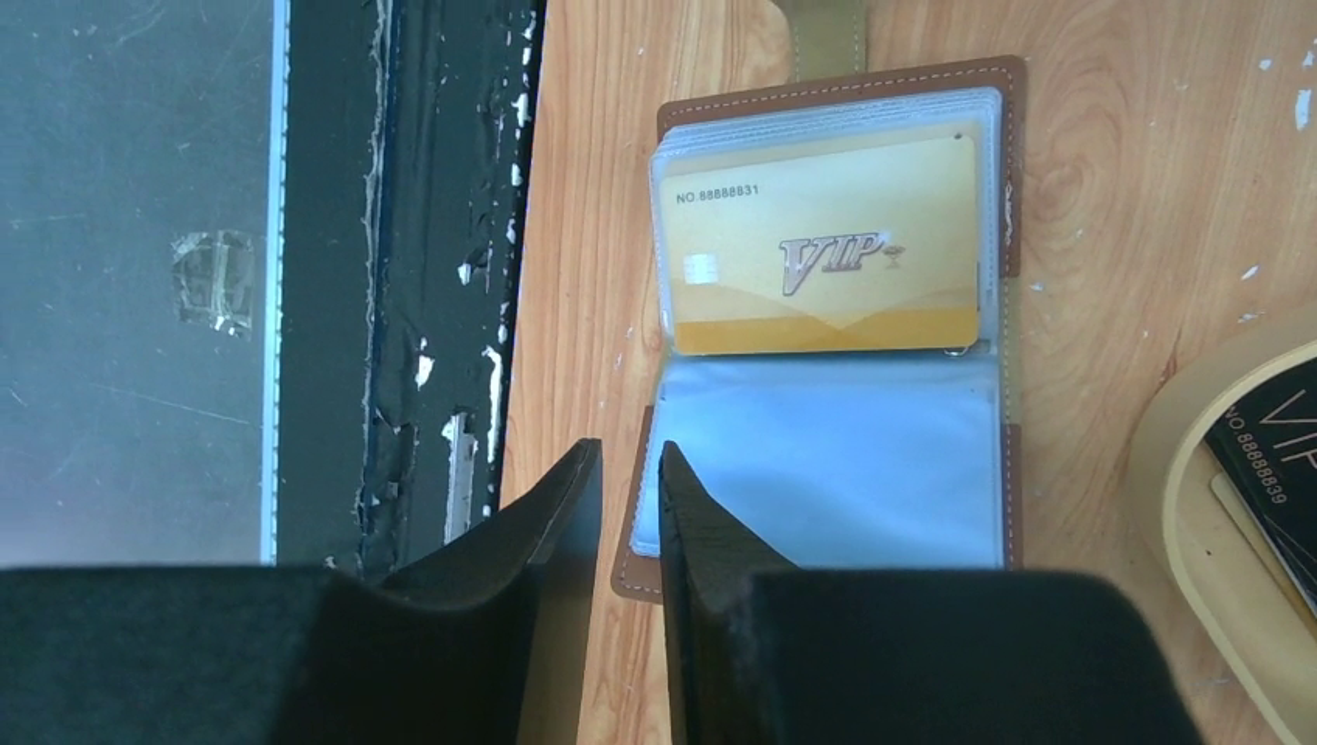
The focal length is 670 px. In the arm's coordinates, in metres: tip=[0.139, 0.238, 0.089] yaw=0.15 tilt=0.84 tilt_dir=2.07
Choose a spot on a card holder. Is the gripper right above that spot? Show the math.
Card holder: pixel (834, 407)
Where the gripper would land: (695, 420)
Error right in the image ≈ 0.039 m
Error up in the image ≈ 0.005 m
Image right, in the arm's axes = (cos(yaw), sin(yaw)) = (cos(0.15), sin(0.15)) = (0.989, 0.149)
Image up, in the arm's axes = (-sin(yaw), cos(yaw)) = (-0.149, 0.989)
Move = error right × image right + error up × image up = 0.039 × (0.989, 0.149) + 0.005 × (-0.149, 0.989) = (0.038, 0.011) m
New position = tip + move = (0.139, 0.238) + (0.038, 0.011) = (0.177, 0.249) m
Length of the move = √(0.038² + 0.011²) = 0.040 m
Lined up (within 0.02 m)? 0.040 ≥ 0.02, so no
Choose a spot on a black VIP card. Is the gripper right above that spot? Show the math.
Black VIP card: pixel (1264, 433)
Where the gripper would land: (695, 420)
Error right in the image ≈ 0.136 m
Error up in the image ≈ 0.004 m
Image right, in the arm's axes = (cos(yaw), sin(yaw)) = (cos(0.15), sin(0.15)) = (0.989, 0.149)
Image up, in the arm's axes = (-sin(yaw), cos(yaw)) = (-0.149, 0.989)
Move = error right × image right + error up × image up = 0.136 × (0.989, 0.149) + 0.004 × (-0.149, 0.989) = (0.134, 0.024) m
New position = tip + move = (0.139, 0.238) + (0.134, 0.024) = (0.273, 0.262) m
Length of the move = √(0.134² + 0.024²) = 0.136 m
Lined up (within 0.02 m)? 0.136 ≥ 0.02, so no
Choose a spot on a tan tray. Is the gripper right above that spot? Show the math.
Tan tray: pixel (1260, 632)
Where the gripper would land: (695, 420)
Error right in the image ≈ 0.140 m
Error up in the image ≈ -0.046 m
Image right, in the arm's axes = (cos(yaw), sin(yaw)) = (cos(0.15), sin(0.15)) = (0.989, 0.149)
Image up, in the arm's axes = (-sin(yaw), cos(yaw)) = (-0.149, 0.989)
Move = error right × image right + error up × image up = 0.140 × (0.989, 0.149) + (-0.046) × (-0.149, 0.989) = (0.145, -0.025) m
New position = tip + move = (0.139, 0.238) + (0.145, -0.025) = (0.284, 0.213) m
Length of the move = √(0.145² + (-0.025)²) = 0.147 m
Lined up (within 0.02 m)? 0.147 ≥ 0.02, so no
